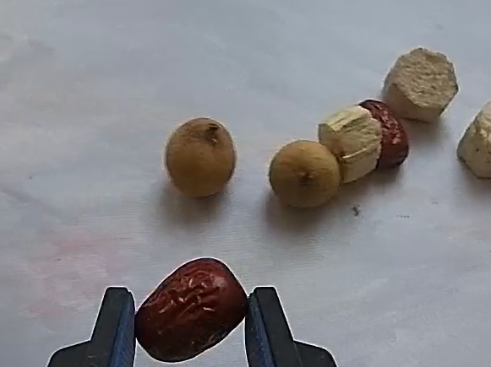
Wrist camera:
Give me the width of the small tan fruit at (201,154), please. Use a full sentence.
For the small tan fruit at (201,154), the width is 2.5 centimeters.
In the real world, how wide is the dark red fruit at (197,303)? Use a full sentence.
From the image, the width of the dark red fruit at (197,303) is estimated at 1.9 centimeters.
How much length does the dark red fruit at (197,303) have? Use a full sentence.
A ruler laid along the dark red fruit at (197,303) would read about 2.7 centimeters.
